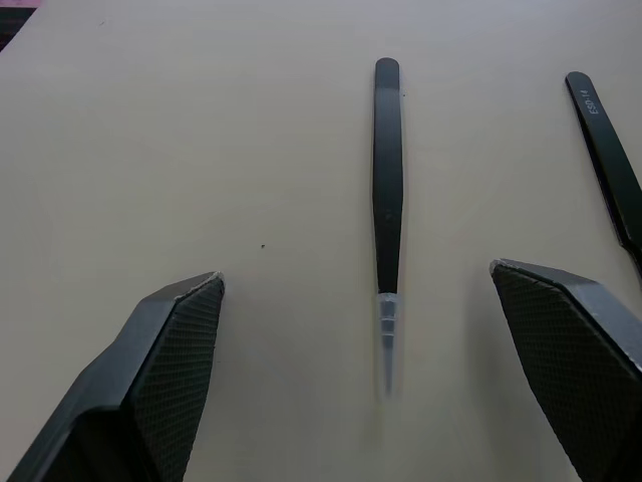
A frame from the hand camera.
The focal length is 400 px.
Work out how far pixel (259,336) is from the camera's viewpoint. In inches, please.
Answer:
Maybe 3.9 inches.
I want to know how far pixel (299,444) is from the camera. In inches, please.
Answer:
About 3.5 inches from the camera.
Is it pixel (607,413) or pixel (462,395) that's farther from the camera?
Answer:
Pixel (462,395) is further away.
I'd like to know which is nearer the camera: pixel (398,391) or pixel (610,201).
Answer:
Pixel (398,391) is nearer.
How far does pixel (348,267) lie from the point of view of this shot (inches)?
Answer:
Looks like 4.3 inches.
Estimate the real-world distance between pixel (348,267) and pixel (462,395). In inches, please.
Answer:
Close to 1.7 inches.
